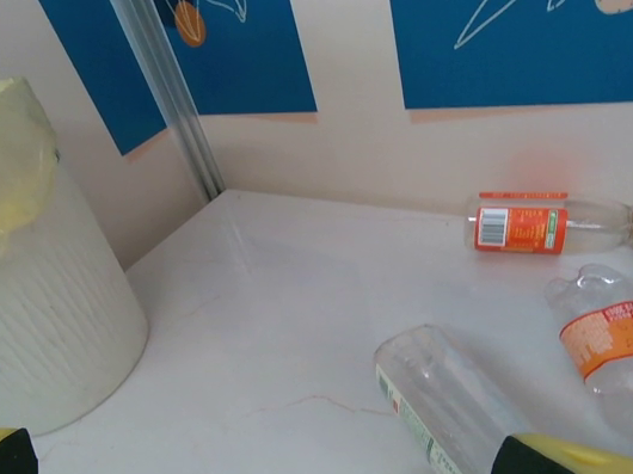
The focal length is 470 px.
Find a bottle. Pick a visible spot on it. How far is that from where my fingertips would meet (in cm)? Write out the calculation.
Where the fingertips would meet: at (263, 454), depth ≈ 9.4 cm
Bottle: at (549, 223), depth ≈ 42.4 cm
Ahead = object depth − fingertip depth = 42.4 − 9.4 = 33.0 cm
Right of the fingertips ≈ 26.5 cm
Down from the fingertips ≈ -9.1 cm
Distance = √(ahead² + right² + down²) = √(33.0² + 26.5² + (-9.1)²) = 43.3 cm
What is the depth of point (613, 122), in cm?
40.2
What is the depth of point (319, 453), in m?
0.374
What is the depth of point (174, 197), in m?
0.820
